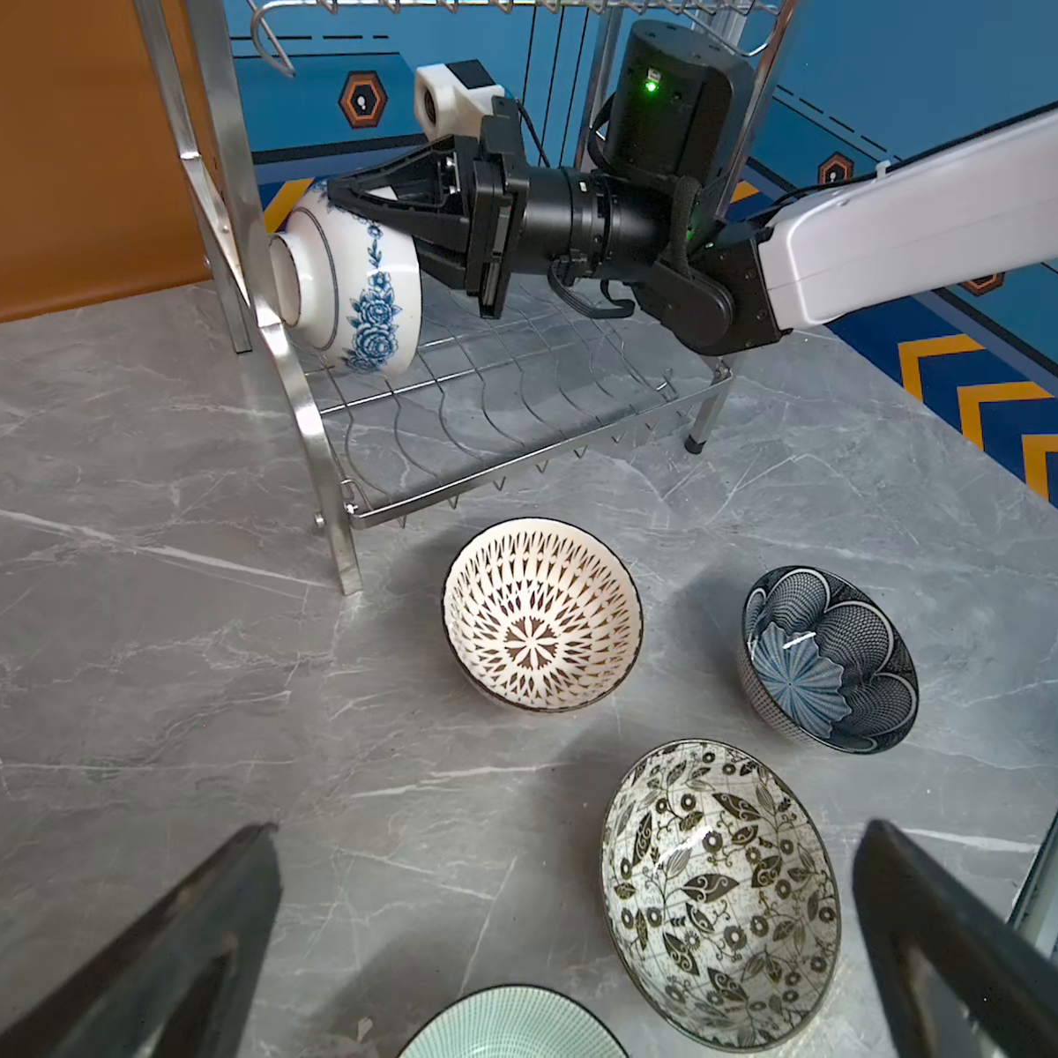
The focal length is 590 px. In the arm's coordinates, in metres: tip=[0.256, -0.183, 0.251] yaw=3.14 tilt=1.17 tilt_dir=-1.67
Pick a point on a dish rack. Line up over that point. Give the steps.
Dish rack: at (521, 413)
Spot straight below the gripper: (454, 979)
Error right in the picture ≈ 0.011 m
Error up in the picture ≈ 0.362 m
Picture right, in the arm's axes = (cos(yaw), sin(yaw)) = (cos(3.14), sin(3.14)) = (-1.000, 0.002)
Picture up, in the arm's axes = (-sin(yaw), cos(yaw)) = (-0.002, -1.000)
Move = error right × picture right + error up × picture up = 0.011 × (-1.000, 0.002) + 0.362 × (-0.002, -1.000) = (-0.012, -0.362) m
New position = tip + move = (0.256, -0.183) + (-0.012, -0.362) = (0.244, -0.545) m
Length of the move = √((-0.012)² + (-0.362)²) = 0.362 m
Lined up before the move (within 0.02 m)? 0.362 ≥ 0.02, so no
